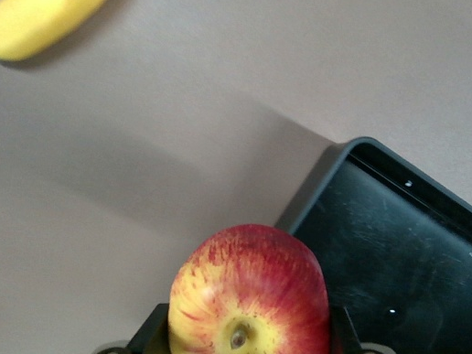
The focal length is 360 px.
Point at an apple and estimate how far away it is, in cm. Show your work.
Location: (251, 315)
Endpoints: (168, 318), (329, 311)
Apparent span = sqrt((329 - 168)^2 + (318 - 311)^2) = 161 px
Actual span: about 6.5 cm
Distance = focal length * actual span / apparent span = 360 * 6.5 / 161 = 14.5 cm
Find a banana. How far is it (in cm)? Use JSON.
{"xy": [42, 12], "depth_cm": 26.5}
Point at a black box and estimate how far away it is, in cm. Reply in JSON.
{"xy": [434, 276], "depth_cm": 35.3}
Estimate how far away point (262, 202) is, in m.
0.335
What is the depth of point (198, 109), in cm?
31.6
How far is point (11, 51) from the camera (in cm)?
27.9
